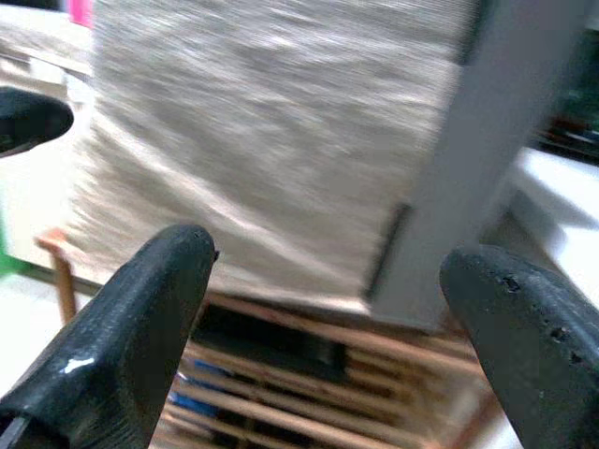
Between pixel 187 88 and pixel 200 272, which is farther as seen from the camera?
pixel 187 88

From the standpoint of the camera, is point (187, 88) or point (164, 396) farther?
point (187, 88)

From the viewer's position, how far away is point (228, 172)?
13.82 inches

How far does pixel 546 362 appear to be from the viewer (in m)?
0.07

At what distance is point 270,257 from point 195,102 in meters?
0.17

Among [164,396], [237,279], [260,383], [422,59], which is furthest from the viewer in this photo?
[260,383]

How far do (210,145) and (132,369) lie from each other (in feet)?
0.99

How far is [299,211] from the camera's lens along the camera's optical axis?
365 mm

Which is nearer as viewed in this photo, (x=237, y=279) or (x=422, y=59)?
(x=422, y=59)

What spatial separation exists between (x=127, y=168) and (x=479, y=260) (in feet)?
1.14

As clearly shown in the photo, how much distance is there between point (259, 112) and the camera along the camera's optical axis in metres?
0.33

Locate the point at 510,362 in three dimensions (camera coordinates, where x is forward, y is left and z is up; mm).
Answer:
(76, -44, -30)

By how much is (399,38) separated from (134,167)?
264 millimetres

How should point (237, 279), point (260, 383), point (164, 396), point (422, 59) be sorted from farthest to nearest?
point (260, 383) → point (237, 279) → point (422, 59) → point (164, 396)

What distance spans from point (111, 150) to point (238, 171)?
4.89 inches

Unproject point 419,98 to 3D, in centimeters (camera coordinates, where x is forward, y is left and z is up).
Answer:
(31.5, -10.2, 10.1)

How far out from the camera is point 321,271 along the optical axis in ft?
1.31

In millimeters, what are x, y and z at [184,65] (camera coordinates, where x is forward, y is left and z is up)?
(317, 96, 129)

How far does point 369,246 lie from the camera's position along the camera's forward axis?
15.14 inches

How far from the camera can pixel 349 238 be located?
0.38 metres

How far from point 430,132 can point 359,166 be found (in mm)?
67

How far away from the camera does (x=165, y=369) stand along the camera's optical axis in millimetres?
73

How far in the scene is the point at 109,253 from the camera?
0.40 meters
